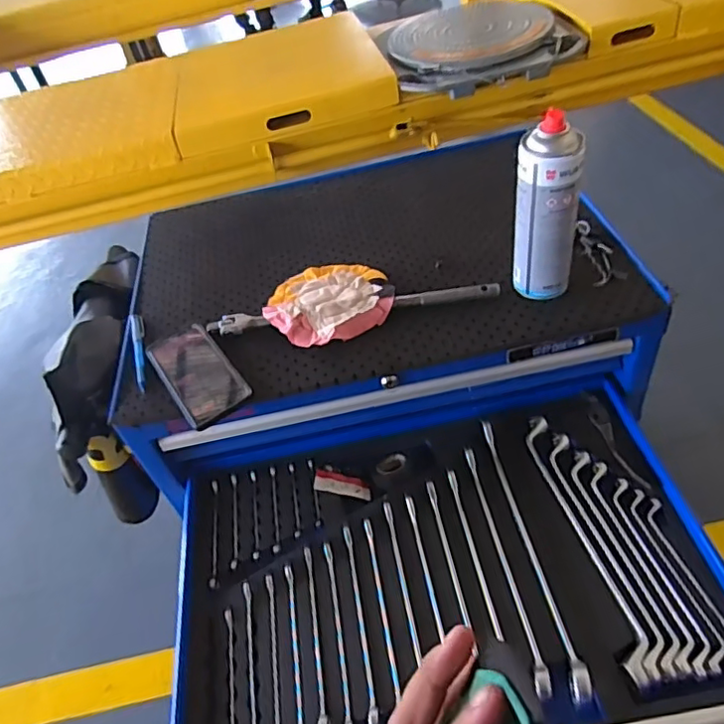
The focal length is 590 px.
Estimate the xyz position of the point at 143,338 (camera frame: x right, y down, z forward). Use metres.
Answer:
(-0.289, -0.032, 0.761)

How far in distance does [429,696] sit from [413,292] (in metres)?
0.521

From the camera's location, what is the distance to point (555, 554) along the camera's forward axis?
65.9 centimetres

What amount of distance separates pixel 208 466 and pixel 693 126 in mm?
2268

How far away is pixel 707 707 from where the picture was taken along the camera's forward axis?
56.7cm

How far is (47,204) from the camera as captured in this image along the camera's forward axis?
1082 mm

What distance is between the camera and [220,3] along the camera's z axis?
198.4 cm

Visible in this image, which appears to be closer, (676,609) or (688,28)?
(676,609)

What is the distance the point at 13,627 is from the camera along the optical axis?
156.3 centimetres

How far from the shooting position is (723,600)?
2.009 feet

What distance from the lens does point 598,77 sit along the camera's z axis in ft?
3.428

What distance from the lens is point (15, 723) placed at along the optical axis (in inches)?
51.02

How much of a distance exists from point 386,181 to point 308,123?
297 millimetres

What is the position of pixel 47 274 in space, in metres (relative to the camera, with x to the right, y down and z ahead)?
(-1.399, -0.389, 2.524)

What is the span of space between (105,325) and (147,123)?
1.728 feet

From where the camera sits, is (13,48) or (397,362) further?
(13,48)

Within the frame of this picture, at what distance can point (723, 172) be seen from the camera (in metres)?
2.190

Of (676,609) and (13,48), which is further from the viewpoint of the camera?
(13,48)

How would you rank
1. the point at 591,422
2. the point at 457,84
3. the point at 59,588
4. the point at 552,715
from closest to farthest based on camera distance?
the point at 552,715
the point at 591,422
the point at 457,84
the point at 59,588

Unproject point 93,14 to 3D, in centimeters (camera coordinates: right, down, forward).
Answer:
(-100.4, -130.0, 208.9)

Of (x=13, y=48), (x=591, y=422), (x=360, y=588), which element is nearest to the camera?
(x=360, y=588)

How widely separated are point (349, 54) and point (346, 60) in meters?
0.020

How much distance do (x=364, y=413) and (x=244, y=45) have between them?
0.982m
